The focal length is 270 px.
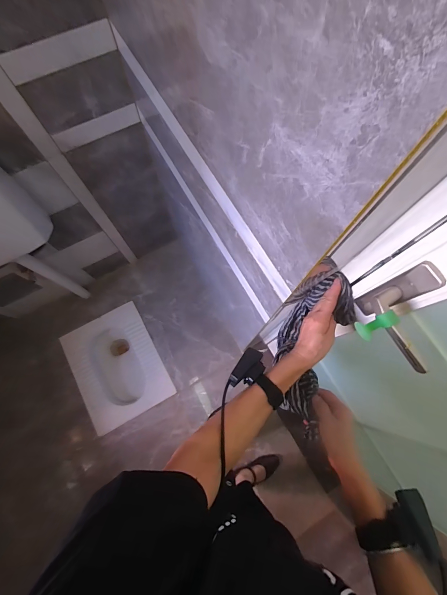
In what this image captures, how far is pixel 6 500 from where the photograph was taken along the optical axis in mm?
1188

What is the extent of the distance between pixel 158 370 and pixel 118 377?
25.3 cm

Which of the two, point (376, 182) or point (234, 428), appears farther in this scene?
point (234, 428)

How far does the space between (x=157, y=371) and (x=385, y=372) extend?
1.02m

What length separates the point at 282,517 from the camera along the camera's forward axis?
117.5 cm

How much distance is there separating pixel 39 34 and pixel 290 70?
0.68 metres

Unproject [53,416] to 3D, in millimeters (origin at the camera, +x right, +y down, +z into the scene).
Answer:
(-825, 579, 1317)

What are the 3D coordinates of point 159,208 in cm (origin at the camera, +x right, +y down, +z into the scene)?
(-27.5, -38.4, 117.0)

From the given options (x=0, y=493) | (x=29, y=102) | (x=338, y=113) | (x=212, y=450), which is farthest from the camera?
(x=0, y=493)

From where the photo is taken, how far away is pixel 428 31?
123mm

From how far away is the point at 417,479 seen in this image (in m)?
0.68

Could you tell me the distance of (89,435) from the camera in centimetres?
131.6

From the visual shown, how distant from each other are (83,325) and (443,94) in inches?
61.78

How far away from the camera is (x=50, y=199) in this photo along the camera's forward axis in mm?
863

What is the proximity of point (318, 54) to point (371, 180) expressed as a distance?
0.290 ft

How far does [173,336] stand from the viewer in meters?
1.41

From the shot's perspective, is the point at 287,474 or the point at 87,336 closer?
the point at 287,474

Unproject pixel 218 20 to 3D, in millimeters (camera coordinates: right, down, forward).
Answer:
(-5, -252, 246)

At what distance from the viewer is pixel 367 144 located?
0.585ft

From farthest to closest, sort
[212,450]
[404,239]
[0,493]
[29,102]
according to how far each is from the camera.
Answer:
[0,493]
[29,102]
[212,450]
[404,239]

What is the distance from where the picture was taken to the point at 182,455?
36.9 cm

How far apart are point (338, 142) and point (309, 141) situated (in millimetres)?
33

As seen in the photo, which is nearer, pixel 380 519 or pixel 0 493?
pixel 380 519
